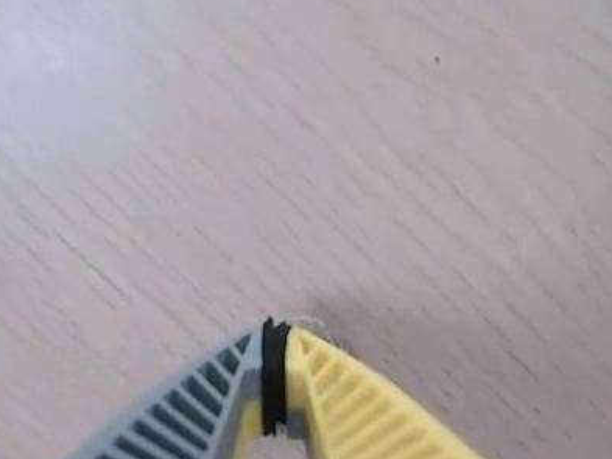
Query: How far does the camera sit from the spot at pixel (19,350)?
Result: 13.8 centimeters
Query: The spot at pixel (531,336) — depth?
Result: 12.9 centimeters
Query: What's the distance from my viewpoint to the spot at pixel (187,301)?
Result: 13.2 centimeters
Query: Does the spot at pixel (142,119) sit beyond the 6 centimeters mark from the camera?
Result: yes
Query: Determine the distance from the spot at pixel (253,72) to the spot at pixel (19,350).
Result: 7.0 centimeters
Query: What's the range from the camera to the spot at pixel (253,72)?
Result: 12.1 centimeters
